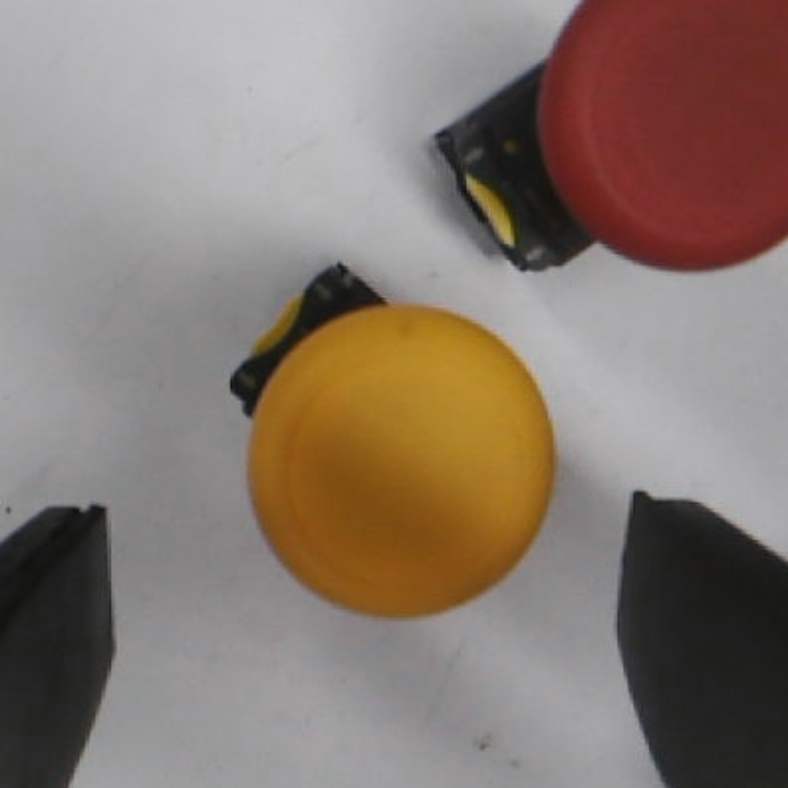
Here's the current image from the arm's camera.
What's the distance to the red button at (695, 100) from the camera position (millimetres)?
Close to 118 millimetres.
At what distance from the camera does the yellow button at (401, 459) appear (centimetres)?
The camera is 11.8 centimetres from the yellow button at (401, 459).
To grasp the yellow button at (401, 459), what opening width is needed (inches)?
Approximately 1.5 inches.
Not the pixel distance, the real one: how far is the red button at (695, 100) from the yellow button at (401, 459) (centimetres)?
About 5.6 centimetres apart.
